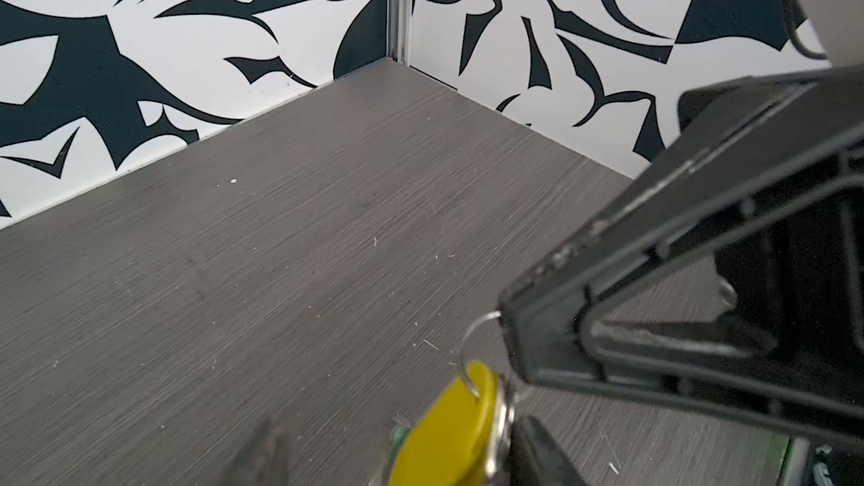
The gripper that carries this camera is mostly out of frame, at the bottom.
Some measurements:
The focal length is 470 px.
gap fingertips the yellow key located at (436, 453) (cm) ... 1
